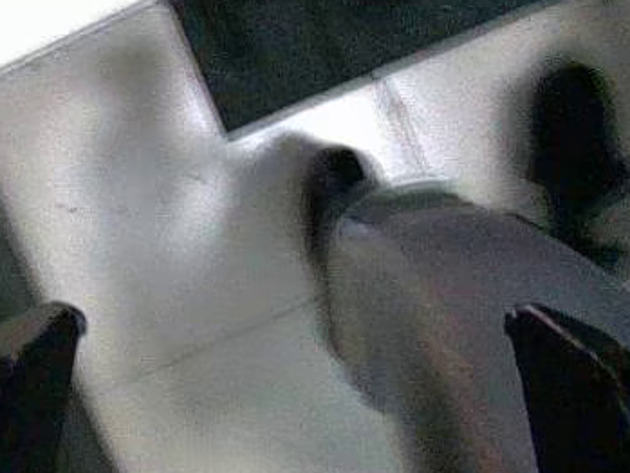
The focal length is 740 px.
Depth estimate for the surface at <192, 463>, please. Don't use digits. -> sixty-five centimetres
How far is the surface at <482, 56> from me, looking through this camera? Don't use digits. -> sixty-one centimetres
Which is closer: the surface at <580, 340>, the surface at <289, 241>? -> the surface at <580, 340>
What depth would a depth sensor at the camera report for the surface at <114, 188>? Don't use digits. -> sixty-one centimetres
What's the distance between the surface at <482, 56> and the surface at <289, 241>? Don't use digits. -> twenty-two centimetres
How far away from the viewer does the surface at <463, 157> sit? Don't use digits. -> sixty-two centimetres
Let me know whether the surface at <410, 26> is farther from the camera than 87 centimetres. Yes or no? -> no
